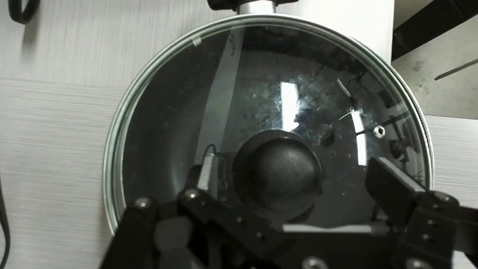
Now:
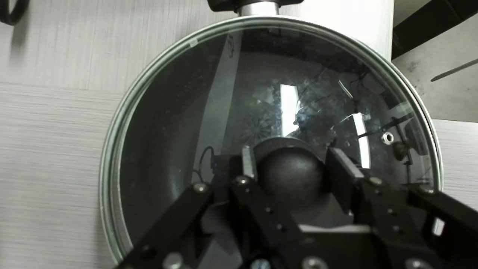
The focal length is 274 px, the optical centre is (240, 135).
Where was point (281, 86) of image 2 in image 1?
[282, 83]
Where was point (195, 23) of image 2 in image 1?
[199, 21]
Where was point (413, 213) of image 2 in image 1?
on the gripper
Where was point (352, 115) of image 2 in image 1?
[350, 113]
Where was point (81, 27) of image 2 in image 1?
[89, 26]
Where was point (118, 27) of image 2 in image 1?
[125, 26]
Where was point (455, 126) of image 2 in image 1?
[455, 123]
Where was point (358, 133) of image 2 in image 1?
[356, 130]
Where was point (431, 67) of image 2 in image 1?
[437, 66]
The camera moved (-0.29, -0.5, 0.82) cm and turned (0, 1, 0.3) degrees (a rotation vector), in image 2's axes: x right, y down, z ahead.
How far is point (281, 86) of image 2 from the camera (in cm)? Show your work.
Match in image 1: (282, 83)
Lens distortion: small
With the camera's turn undone = (282, 83) rotated by (0, -1, -0.3) degrees = (277, 83)
Shift in x = 277 − 281 = -4 px, too small to triangulate
Estimated depth ≈ 20.9 cm
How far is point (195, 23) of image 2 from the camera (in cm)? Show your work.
Match in image 1: (199, 21)
Lens distortion: small
With the camera's turn undone = (199, 21) rotated by (0, -1, -0.3) degrees = (193, 21)
Shift in x = 193 − 195 = -2 px, too small to triangulate
Estimated depth ≈ 31.8 cm
